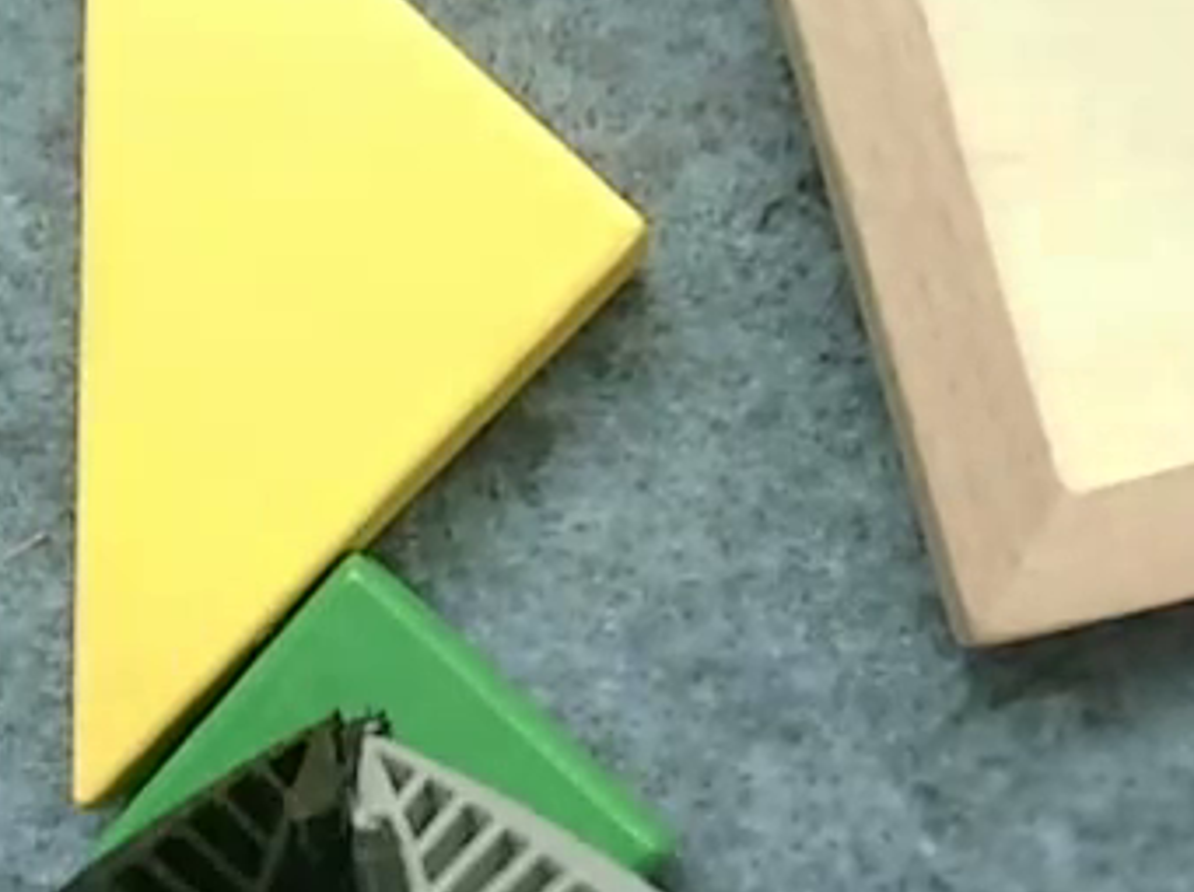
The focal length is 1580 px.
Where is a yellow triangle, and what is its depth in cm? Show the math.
Position in the image: (341, 239)
Edges: (80, 265), (623, 274)
Span in pixels = √((623 − 80)² + (274 − 265)²) = 543 px
Physical span ≈ 4.9 cm
Distance = focal length × physical span ÷ span in pixels = 1580 × 4.9 ÷ 543 = 14.3 cm
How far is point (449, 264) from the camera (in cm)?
13.5
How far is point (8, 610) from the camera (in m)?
0.149
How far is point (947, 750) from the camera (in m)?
0.133
